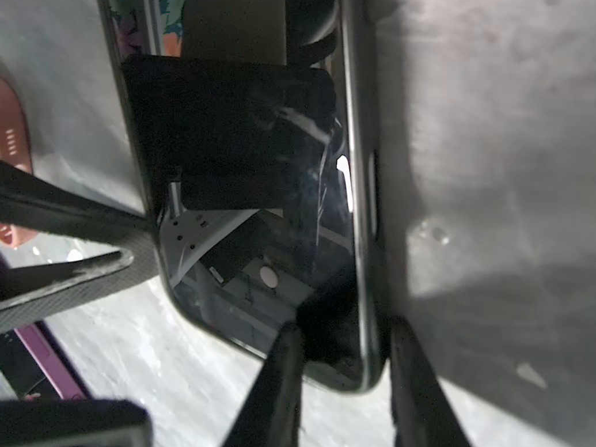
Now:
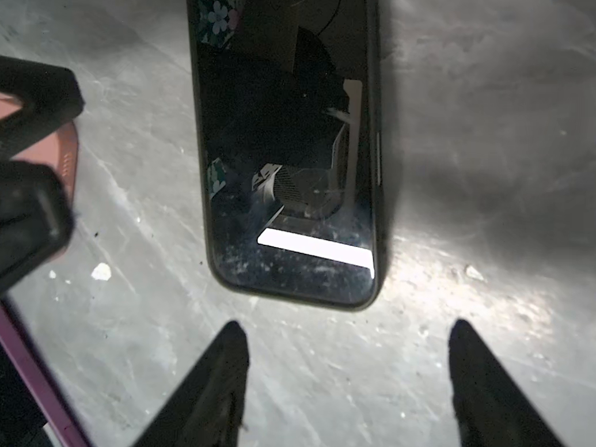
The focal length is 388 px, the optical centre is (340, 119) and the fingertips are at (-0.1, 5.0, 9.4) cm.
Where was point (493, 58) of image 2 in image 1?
out of view
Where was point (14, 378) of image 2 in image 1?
[20, 343]
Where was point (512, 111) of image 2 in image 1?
out of view
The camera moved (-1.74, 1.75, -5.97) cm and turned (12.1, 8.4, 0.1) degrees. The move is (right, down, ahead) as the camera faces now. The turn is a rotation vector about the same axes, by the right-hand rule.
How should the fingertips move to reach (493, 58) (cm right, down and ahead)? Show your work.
Same point in image 1: out of view, so can't triangulate
Estimated depth ≈ 12.6 cm
Right of the camera = (x - centre x) × depth / focal length = (493 - 340) × 12.6 / 388 = 5.0 cm
Down from the camera = (y - centre y) × depth / focal length = (58 - 119) × 12.6 / 388 = -2.0 cm
From the fingertips = (right, down, depth) - fingertips = (5.0, -2.0, 12.6) - (-0.1, 5.0, 9.4) = (5.1, -7.0, 3.2) cm
Between the fingers? no
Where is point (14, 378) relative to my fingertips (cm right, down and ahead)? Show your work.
Same point in image 1: (20, 343)
Lens distortion: small
With the camera's turn undone = (20, 343) rotated by (-12.1, -8.4, -0.1) degrees = (-168, 526)
Parallax in x = -168 - 14 = -182 px
Pixels from centre = -168 - 340 = -508 px
Depth = (focal length × move right - pixels from centre × move ahead) / parallax = (388 × (-1.74) - (-508) × (-5.97)) / (-182) = (-675.12 - 3032.76) / (-182) = -3707.88 / (-182) = 20.4 cm
Right of the camera ≈ -17.3 cm
Down from the camera ≈ 12.8 cm
From the fingertips = (right, down, depth) - fingertips = (-17.3, 12.8, 20.4) - (-0.1, 5.0, 9.4) = (-17.2, 7.8, 11.0) cm
Between the fingers? no
